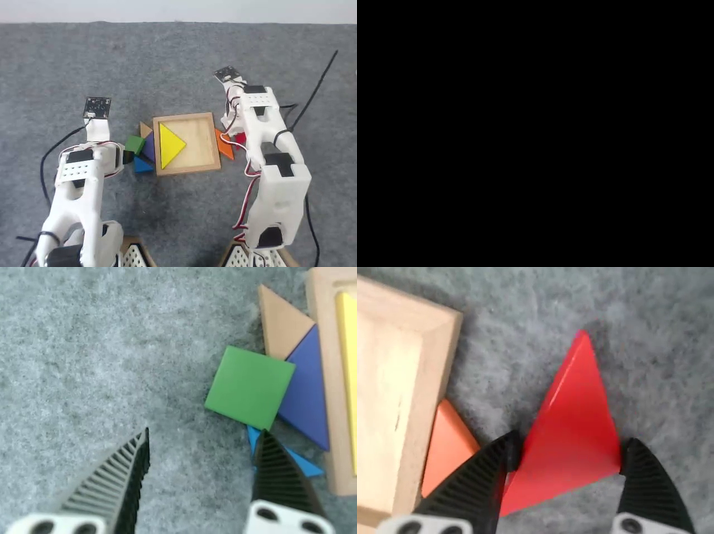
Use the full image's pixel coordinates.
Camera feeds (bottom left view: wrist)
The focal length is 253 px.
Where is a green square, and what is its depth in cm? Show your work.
Pixel: (250, 387)
Edges: (235, 419), (262, 354)
Size in pixels = sqrt((262 - 235)^2 + (419 - 354)^2) = 70 px
Physical size ≈ 3.5 cm
Distance = focal length * physical size / size in pixels = 253 * 3.5 / 70 = 12.7 cm
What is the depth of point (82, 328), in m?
0.14
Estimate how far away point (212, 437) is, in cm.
14.2
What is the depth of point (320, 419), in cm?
13.0
